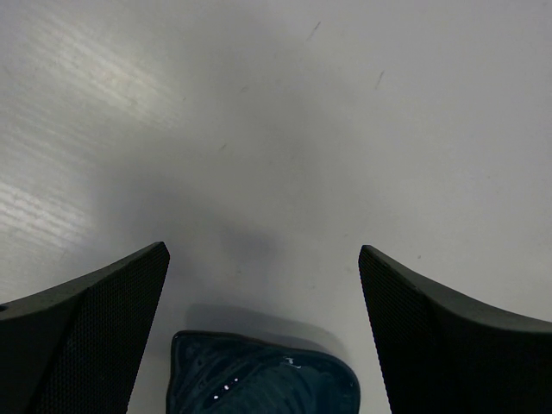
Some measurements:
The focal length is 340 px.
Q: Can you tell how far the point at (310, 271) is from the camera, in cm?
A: 25.9 cm
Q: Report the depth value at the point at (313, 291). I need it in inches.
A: 10.4 in
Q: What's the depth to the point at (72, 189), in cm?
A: 18.7 cm
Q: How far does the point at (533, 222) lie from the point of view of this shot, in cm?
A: 35.9 cm
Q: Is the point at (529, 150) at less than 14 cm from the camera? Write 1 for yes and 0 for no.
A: 0
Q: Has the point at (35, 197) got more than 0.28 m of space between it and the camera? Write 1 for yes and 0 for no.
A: 0
